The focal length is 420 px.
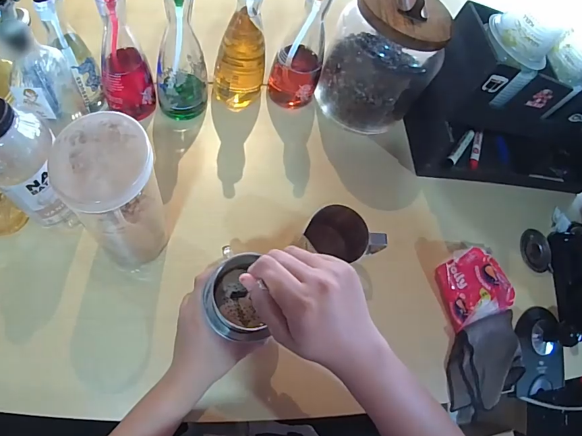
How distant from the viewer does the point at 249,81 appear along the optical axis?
55.3 centimetres

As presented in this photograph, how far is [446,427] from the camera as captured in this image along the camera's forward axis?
368 millimetres

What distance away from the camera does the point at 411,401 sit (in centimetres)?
35.1

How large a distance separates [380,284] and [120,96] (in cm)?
42.7

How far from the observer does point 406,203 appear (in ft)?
1.956

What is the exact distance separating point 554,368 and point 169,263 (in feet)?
2.047

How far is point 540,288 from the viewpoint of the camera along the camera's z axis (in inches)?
23.87

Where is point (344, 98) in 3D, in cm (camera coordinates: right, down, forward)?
(7.5, -16.8, 55.9)

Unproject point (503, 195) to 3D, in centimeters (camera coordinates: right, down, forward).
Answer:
(36.1, -4.9, 64.1)

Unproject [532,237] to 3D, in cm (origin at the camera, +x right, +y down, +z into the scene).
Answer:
(41.8, 1.9, 62.8)

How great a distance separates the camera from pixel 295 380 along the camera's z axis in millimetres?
478

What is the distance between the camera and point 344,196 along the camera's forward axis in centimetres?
57.6

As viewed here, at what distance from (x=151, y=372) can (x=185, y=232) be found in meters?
0.182

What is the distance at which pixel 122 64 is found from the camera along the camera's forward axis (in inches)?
19.44

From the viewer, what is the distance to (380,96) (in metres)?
0.550
